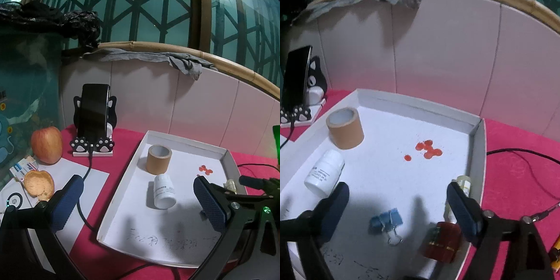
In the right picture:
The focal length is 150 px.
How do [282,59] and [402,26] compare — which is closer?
[402,26]

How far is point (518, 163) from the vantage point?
8.96 inches

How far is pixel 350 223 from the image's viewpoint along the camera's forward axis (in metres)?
0.140

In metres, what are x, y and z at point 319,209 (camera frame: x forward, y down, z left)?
(0.066, 0.042, 0.057)

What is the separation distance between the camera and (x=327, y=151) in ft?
0.554

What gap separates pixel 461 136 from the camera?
0.841ft

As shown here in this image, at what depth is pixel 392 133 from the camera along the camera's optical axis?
0.812ft

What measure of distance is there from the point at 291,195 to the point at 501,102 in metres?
0.417

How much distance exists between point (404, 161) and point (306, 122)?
0.224 m

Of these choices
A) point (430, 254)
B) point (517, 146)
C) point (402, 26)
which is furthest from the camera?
point (517, 146)

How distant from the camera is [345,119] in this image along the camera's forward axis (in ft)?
0.695

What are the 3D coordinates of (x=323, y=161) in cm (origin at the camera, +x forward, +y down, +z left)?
(15.3, 2.7, 11.8)

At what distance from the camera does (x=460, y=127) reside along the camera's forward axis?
0.849 ft

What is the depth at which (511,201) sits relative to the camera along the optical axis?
0.585 ft

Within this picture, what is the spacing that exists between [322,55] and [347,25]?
4.61 inches

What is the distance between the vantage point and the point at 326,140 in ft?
0.737

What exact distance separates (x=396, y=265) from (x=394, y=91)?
325 millimetres

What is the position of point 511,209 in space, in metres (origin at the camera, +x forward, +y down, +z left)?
(0.170, 0.097, -0.139)

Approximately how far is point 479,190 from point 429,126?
5.91 inches

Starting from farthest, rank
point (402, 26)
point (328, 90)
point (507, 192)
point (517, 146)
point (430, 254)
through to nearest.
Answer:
point (328, 90) > point (517, 146) > point (402, 26) > point (507, 192) > point (430, 254)

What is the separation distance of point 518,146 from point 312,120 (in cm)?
42.8

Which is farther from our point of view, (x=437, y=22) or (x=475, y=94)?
(x=475, y=94)

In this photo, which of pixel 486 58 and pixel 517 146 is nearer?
pixel 486 58
